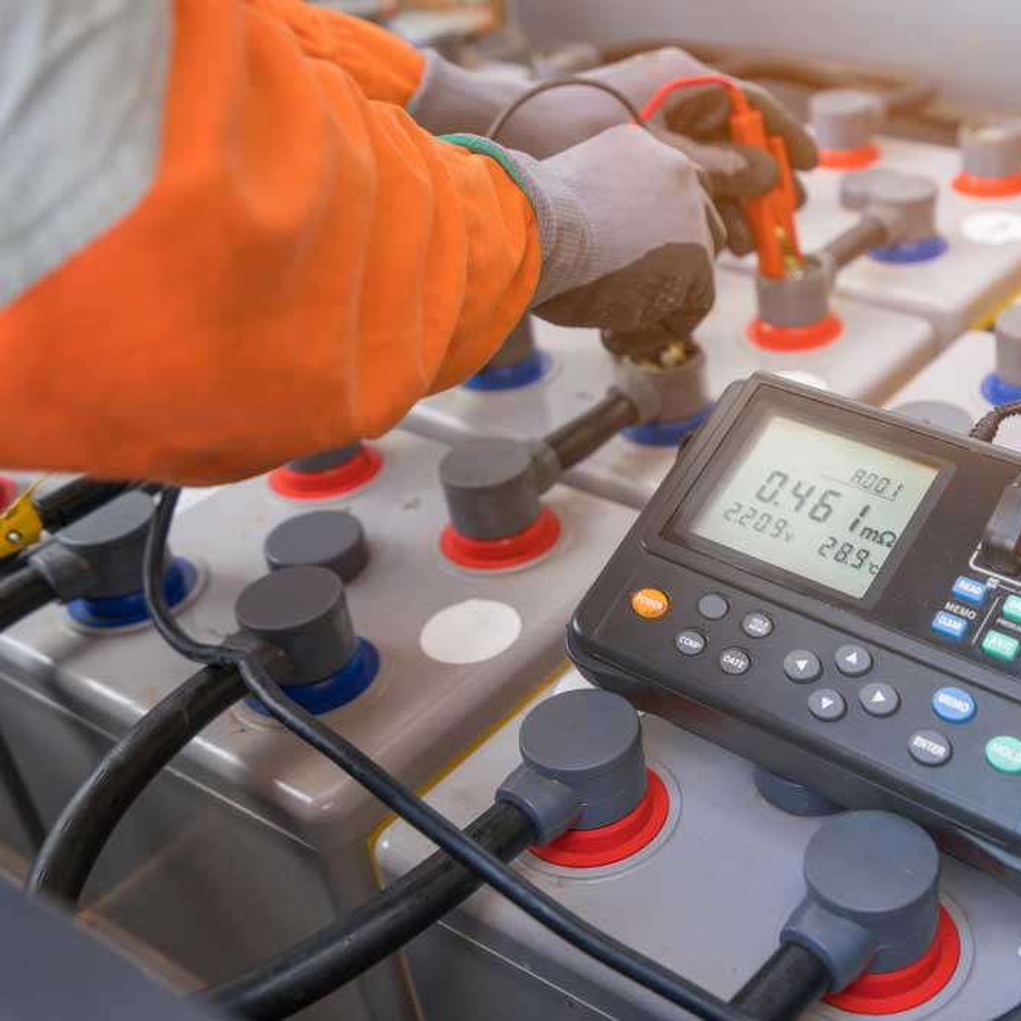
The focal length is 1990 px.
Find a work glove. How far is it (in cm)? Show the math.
Location: (603, 110)
Edge pixels: (420, 86), (818, 156)
Size in the image = sqrt((818 - 420)^2 + (156 - 86)^2) = 404 px
True size: about 26.6 cm
Distance from the camera = focal length * true size / size in the image = 1990 * 26.6 / 404 = 131.0 cm
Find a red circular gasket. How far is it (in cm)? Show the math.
Location: (613, 833)
Edge pixels: (551, 864), (668, 804)
Size in the image = sqrt((668 - 551)^2 + (864 - 804)^2) = 131 px
True size: about 6.3 cm
Distance from the camera = focal length * true size / size in the image = 1990 * 6.3 / 131 = 95.7 cm
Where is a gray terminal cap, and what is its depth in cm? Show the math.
Location: (867, 894)
Edge pixels: (836, 989), (891, 813)
Size in the image = sqrt((891 - 836)^2 + (989 - 813)^2) = 184 px
True size: about 8.2 cm
Distance from the camera = focal length * true size / size in the image = 1990 * 8.2 / 184 = 88.7 cm
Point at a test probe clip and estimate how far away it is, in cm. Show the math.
Location: (763, 207)
Edge pixels: (704, 75), (799, 267)
Size in the image = sqrt((799 - 704)^2 + (267 - 75)^2) = 214 px
True size: about 14.3 cm
Distance from the camera = focal length * true size / size in the image = 1990 * 14.3 / 214 = 133.0 cm
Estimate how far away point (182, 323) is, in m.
0.832
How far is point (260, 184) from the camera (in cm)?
83.8
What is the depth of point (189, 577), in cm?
115.5
